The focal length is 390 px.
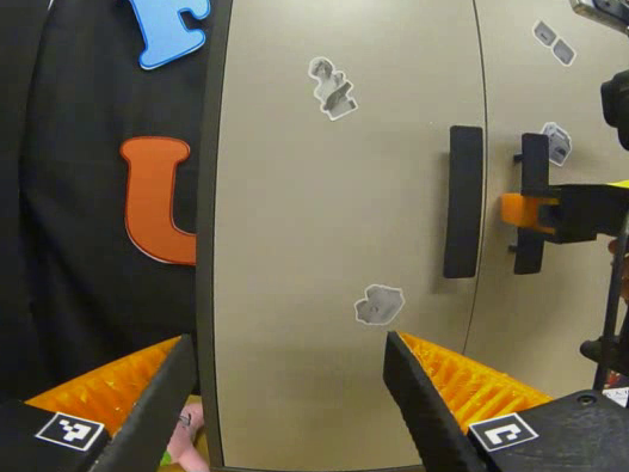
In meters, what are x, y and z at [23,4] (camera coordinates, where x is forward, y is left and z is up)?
(0.483, 0.627, 0.521)

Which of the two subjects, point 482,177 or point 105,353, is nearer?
point 482,177

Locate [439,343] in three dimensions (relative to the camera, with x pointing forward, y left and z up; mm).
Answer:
(349, -121, -123)

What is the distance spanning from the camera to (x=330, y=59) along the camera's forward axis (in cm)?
29.9

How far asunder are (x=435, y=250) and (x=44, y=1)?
3.141 ft

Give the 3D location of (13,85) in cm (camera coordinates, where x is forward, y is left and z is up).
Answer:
(54.3, 62.1, 31.7)

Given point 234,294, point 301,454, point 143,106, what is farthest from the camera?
point 143,106

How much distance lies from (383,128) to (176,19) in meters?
0.676

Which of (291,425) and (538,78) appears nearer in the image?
(538,78)

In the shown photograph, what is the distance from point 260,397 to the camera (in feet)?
1.167

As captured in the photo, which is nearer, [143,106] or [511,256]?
[511,256]

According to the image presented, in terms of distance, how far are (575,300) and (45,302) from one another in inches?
38.42

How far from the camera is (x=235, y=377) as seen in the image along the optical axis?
351 millimetres

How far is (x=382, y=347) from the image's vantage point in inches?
13.72

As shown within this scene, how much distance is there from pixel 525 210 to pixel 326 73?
21.4 cm

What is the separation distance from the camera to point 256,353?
34.5 cm

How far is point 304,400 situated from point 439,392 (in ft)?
0.949

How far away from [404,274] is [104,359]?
2.601 ft

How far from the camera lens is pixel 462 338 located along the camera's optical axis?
1.148ft

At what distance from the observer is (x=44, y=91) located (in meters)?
0.624

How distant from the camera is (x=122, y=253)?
74.6cm

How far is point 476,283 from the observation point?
1.114 feet

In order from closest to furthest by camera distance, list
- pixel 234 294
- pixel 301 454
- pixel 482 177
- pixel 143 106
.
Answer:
pixel 482 177 < pixel 234 294 < pixel 301 454 < pixel 143 106
